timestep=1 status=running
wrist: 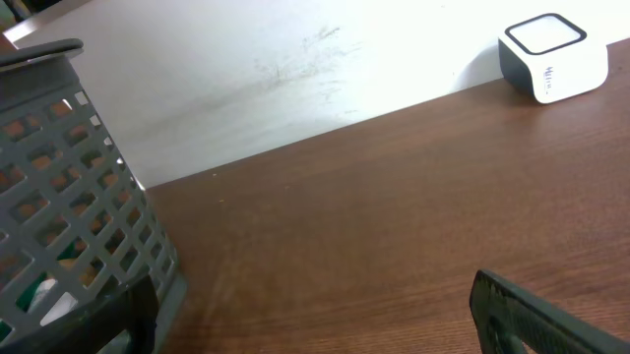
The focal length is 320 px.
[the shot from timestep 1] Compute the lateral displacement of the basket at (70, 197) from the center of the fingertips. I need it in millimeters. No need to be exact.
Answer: Left 195 millimetres
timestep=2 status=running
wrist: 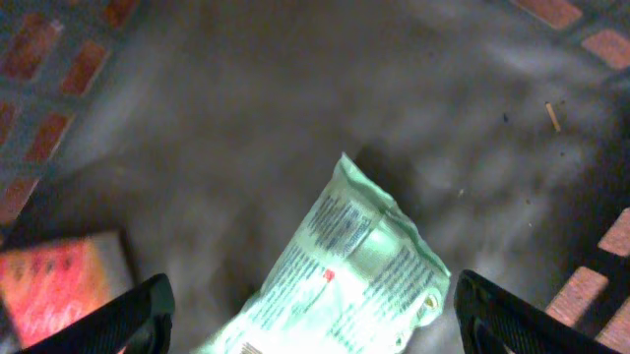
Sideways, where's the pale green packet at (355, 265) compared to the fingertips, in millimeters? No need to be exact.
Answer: Right 17 millimetres
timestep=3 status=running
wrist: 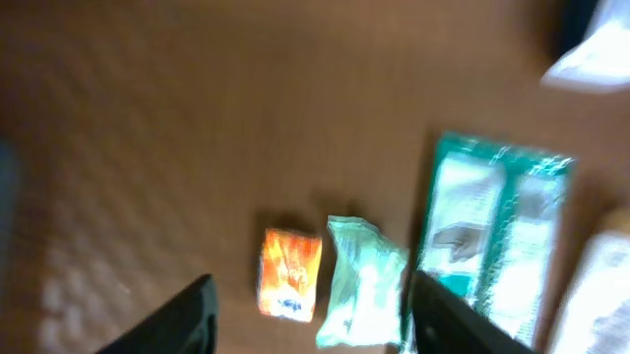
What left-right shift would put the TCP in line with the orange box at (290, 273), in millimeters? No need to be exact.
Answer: Left 22 millimetres
